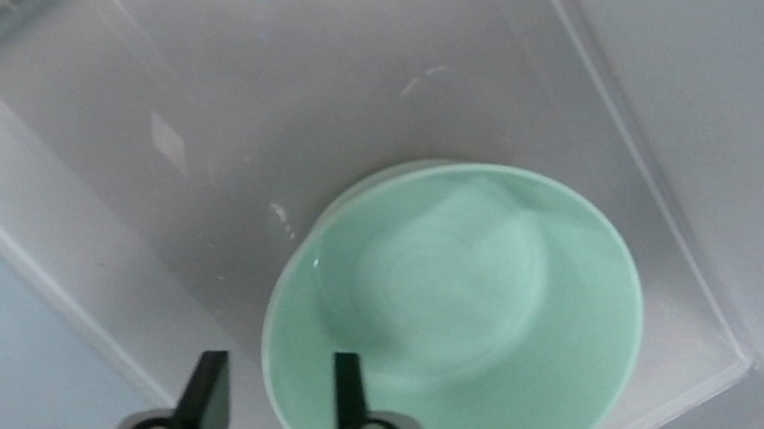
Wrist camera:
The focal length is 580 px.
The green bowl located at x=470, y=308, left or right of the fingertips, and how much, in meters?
Right 0.071 m.

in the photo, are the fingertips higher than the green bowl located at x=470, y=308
No.

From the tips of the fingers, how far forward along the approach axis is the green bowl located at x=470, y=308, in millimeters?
66 mm.

